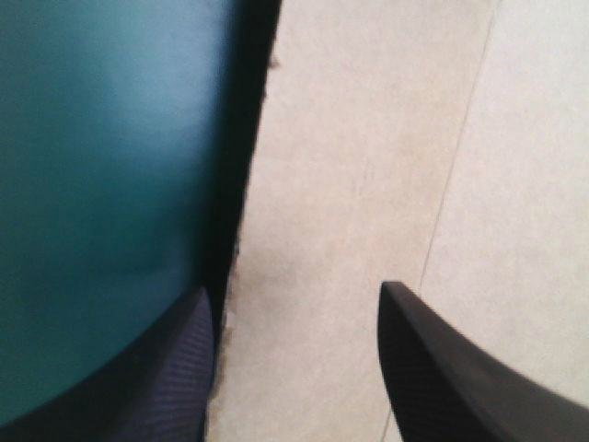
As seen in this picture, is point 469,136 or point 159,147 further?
point 469,136

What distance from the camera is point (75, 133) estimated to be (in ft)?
0.427

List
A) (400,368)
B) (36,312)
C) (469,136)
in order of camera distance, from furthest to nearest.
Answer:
(469,136) → (36,312) → (400,368)

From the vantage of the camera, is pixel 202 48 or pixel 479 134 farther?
pixel 479 134

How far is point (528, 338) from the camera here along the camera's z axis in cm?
24.8

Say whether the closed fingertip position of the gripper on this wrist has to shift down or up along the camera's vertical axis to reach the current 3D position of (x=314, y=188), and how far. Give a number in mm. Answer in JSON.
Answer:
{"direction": "up", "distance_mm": 35}

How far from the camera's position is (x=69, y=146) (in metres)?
0.131

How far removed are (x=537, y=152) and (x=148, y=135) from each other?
174mm

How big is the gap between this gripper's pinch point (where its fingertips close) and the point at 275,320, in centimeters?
3.6

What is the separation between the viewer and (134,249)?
14.4 centimetres

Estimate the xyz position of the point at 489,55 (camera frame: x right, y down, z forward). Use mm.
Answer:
(80, -58, 185)

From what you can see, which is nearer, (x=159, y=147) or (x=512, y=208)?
(x=159, y=147)

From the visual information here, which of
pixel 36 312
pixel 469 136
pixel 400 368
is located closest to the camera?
pixel 400 368

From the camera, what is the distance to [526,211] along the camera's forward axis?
22.1 centimetres

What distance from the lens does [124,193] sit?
0.457ft

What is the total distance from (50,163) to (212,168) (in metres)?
0.046

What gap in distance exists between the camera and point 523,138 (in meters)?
0.207

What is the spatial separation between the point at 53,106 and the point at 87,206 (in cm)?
3.0

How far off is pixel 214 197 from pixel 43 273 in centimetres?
5.5

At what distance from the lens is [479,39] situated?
0.180 metres

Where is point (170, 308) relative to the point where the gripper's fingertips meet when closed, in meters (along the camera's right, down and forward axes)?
(-0.028, -0.007, -0.020)

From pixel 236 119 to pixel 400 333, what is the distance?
0.272 ft

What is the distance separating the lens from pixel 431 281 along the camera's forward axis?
0.207 metres

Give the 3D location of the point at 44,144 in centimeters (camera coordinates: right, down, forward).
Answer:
(-6.9, -1.5, 12.8)

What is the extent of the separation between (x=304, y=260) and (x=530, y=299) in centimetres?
15.0

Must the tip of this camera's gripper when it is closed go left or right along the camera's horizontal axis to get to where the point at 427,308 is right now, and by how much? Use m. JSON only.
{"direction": "right", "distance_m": 0.029}

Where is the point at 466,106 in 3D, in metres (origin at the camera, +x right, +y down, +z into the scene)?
(0.071, -0.037, 0.186)
